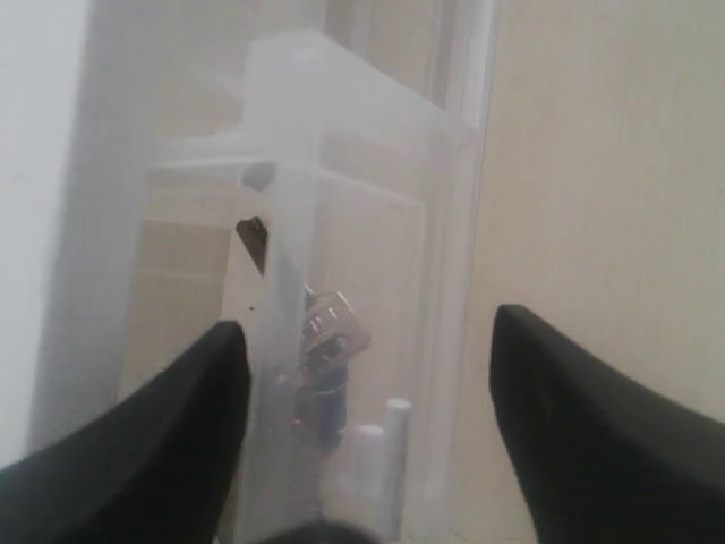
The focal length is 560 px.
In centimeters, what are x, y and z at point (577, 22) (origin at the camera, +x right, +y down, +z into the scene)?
(11.5, -11.9, 30.0)

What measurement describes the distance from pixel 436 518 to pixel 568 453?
255 millimetres

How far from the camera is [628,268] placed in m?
0.269

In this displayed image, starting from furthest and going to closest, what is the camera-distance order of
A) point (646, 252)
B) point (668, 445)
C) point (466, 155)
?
point (466, 155)
point (646, 252)
point (668, 445)

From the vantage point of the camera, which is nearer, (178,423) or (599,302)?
(178,423)

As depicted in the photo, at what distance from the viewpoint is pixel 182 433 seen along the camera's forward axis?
0.092m

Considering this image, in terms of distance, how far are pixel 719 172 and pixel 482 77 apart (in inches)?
5.23

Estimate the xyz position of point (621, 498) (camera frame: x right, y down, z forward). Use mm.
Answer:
(29, 28, 63)

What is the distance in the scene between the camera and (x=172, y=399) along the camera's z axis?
91 millimetres

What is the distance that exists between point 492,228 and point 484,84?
8.5cm

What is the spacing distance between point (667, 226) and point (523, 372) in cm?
20.0

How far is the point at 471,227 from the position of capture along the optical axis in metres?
0.321

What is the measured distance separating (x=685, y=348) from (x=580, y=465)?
0.695 feet

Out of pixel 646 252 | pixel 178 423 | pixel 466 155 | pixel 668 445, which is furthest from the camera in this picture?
pixel 466 155

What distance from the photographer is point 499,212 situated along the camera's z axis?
1.017 ft

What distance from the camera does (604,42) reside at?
0.290 m

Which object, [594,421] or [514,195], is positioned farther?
[514,195]

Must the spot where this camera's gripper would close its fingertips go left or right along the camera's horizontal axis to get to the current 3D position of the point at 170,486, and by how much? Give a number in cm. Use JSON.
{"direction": "left", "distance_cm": 3.1}

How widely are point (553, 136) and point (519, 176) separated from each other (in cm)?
2.7

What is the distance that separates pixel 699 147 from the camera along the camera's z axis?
0.259 metres

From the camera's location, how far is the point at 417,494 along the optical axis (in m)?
0.307

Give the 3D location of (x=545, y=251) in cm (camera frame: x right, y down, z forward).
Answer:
(9.7, 0.2, 29.2)

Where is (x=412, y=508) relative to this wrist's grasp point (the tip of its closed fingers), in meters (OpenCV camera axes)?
(0.027, 0.111, 0.188)

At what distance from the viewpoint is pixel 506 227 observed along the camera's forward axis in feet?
1.005

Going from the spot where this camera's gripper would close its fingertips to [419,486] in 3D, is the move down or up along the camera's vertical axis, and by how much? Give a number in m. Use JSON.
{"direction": "down", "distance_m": 0.099}

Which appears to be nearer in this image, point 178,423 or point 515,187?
point 178,423

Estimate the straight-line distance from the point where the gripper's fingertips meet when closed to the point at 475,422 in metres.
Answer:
0.199
